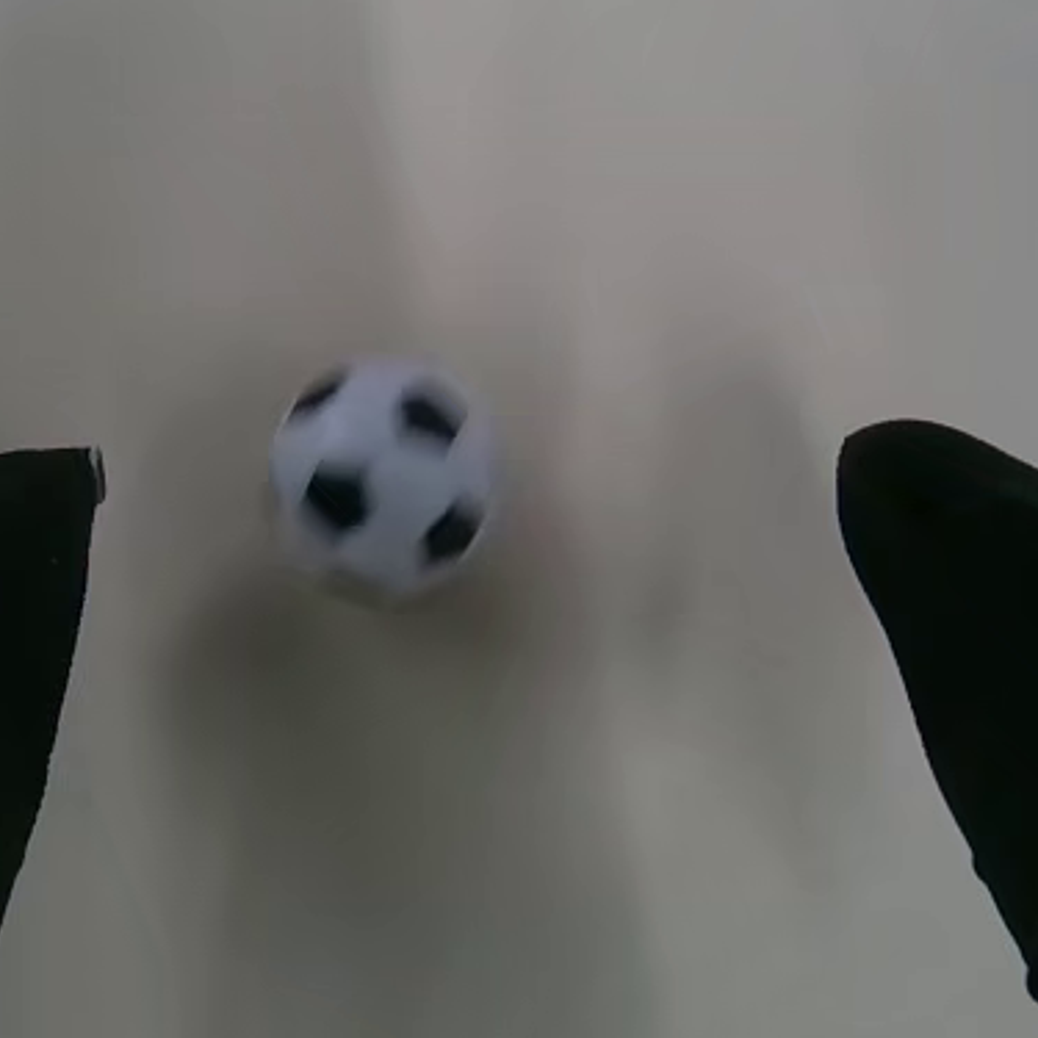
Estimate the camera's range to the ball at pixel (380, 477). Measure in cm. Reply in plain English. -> The ball at pixel (380, 477) appears at a camera distance of 12 centimetres.
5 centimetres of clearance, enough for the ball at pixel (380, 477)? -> yes
